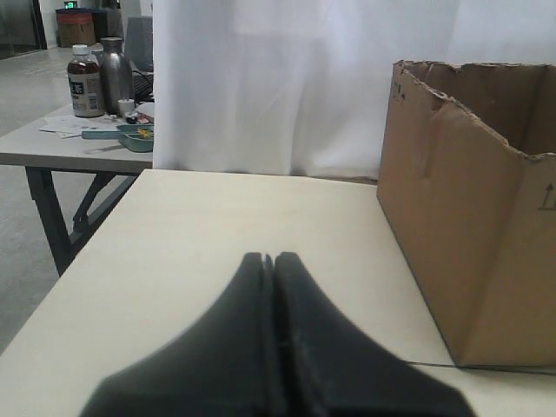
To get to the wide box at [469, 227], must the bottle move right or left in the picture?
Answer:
right
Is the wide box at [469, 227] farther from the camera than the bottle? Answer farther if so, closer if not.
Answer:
closer
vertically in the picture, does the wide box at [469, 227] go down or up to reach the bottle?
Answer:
up
